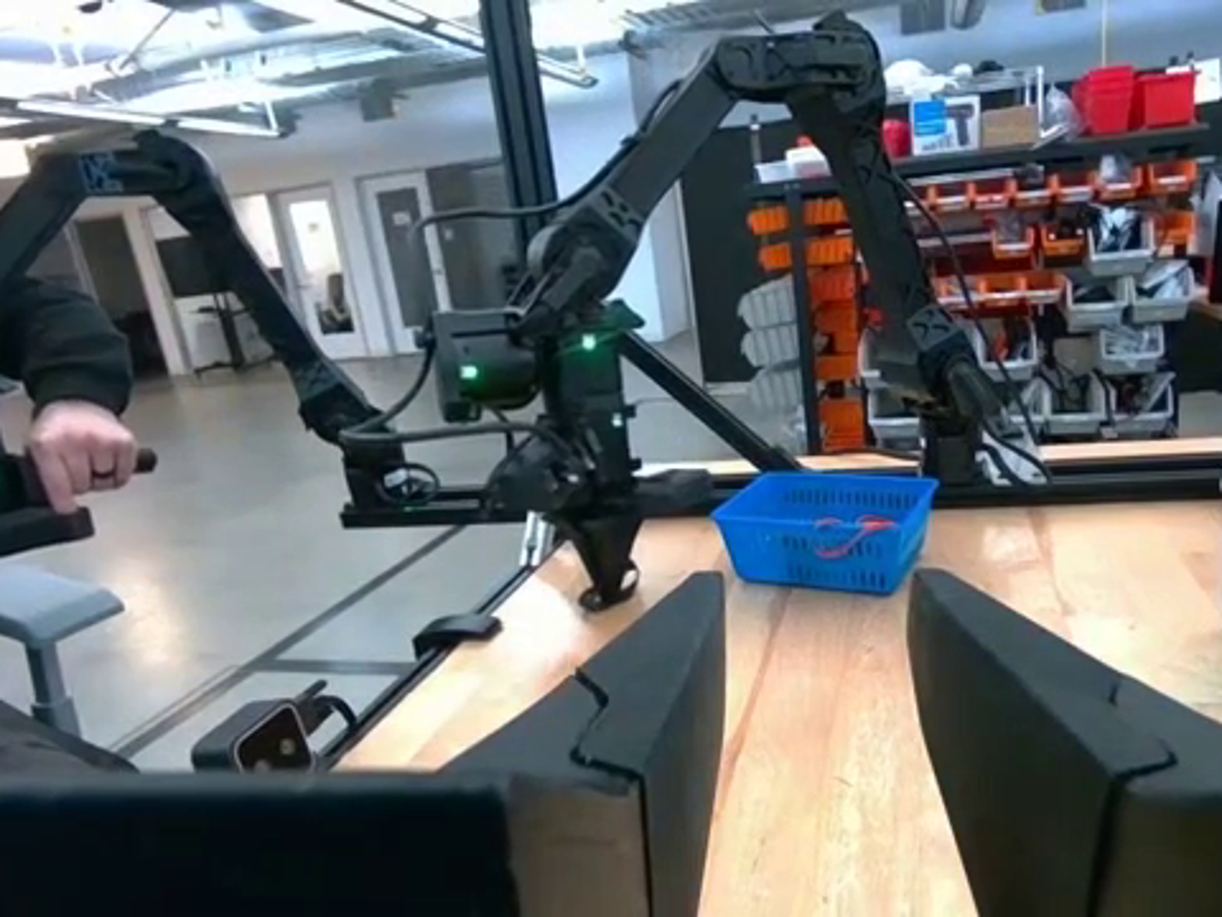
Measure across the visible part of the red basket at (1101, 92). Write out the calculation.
True span ≈ 16.2 cm
Opposite edges: (1103, 67), (1103, 133)
Span in pixels = 133 − 67 = 66 px
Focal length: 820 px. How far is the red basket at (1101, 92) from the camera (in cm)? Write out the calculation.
Depth = focal length × true span ÷ span in pixels = 820 × 16.2 ÷ 66 = 201.3 cm
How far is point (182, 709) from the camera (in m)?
2.07
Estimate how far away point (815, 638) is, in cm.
54.8
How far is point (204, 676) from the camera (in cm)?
221.2
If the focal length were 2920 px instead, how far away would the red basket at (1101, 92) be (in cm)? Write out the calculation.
Depth = focal length × true span ÷ span in pixels = 2920 × 16.2 ÷ 66 = 716.7 cm
